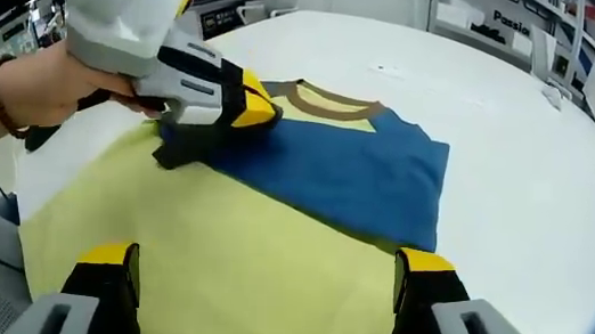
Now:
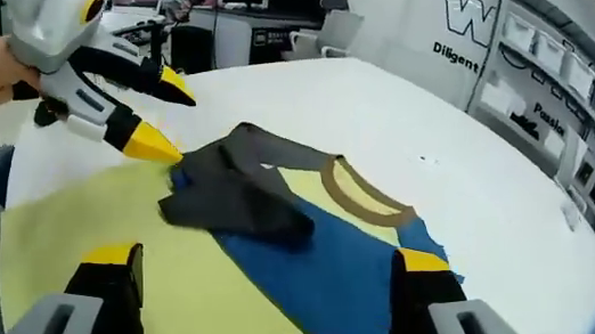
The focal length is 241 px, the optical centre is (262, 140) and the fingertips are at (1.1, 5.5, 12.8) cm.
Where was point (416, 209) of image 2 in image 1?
[382, 102]
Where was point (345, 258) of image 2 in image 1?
[327, 148]
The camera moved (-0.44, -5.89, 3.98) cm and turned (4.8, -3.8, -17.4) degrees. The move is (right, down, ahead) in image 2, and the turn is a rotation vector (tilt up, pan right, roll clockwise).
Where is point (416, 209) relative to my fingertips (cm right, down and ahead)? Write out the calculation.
Match in image 1: (382, 102)
Lens distortion: too large to triangulate
Depth by eye ~ 26.0 cm
Right of the camera ~ 20.2 cm
Down from the camera ~ 9.1 cm
From the fingertips = (right, down, depth) - fingertips = (20.2, 9.1, 26.0) - (1.1, 5.5, 12.8) = (19.1, 3.6, 13.2) cm
Is that point where the fingertips would close? no
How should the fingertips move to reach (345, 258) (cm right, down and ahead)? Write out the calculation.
Match in image 1: (327, 148)
Lens distortion: too large to triangulate
Depth by eye ~ 19.3 cm
Right of the camera ~ 7.6 cm
Down from the camera ~ 10.8 cm
From the fingertips = (right, down, depth) - fingertips = (7.6, 10.8, 19.3) - (1.1, 5.5, 12.8) = (6.5, 5.3, 6.5) cm
Is that point where the fingertips would close? no
